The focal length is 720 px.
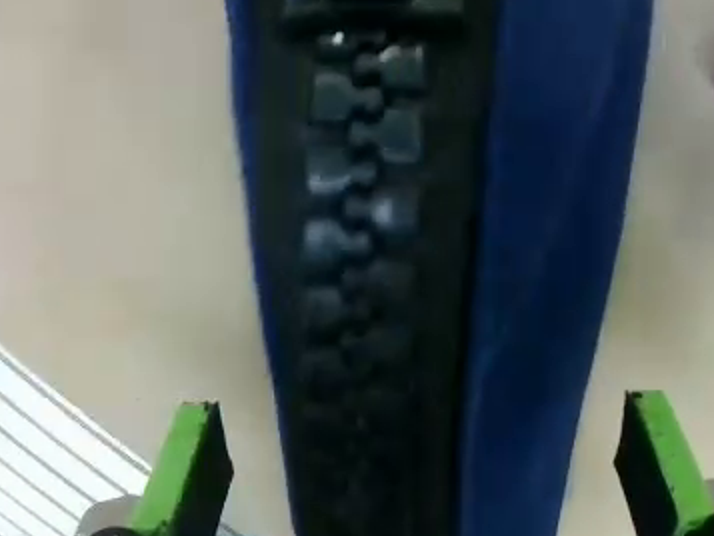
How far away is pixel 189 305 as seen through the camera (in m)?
0.197

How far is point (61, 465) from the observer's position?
0.448 metres

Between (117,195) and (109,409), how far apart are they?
2.98 inches

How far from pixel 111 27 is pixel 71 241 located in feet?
0.204

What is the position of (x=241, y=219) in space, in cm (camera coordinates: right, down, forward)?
(-3.0, -1.2, 18.3)

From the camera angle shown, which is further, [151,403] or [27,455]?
[27,455]

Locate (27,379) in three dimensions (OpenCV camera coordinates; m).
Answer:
(-0.205, 0.071, 0.415)

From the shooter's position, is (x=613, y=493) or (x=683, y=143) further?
(x=613, y=493)

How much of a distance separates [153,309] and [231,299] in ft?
0.079

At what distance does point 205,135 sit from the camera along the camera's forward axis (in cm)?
17.3

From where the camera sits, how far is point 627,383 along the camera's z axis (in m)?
0.194

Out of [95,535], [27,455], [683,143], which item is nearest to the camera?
[95,535]

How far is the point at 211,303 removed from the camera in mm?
195

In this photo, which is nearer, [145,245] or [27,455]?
[145,245]

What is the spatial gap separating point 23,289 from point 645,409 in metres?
0.172

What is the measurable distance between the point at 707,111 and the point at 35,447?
44.5cm

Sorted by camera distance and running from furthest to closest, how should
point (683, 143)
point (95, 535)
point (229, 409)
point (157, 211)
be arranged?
point (229, 409) → point (157, 211) → point (683, 143) → point (95, 535)

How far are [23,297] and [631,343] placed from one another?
17.7cm

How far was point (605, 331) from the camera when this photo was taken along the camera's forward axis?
0.186 metres

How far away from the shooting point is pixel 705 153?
0.160 metres

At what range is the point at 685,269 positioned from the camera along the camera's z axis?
175 millimetres

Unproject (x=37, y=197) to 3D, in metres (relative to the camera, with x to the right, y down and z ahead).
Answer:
(-0.089, -0.019, 0.187)

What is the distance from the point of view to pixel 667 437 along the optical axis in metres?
0.118
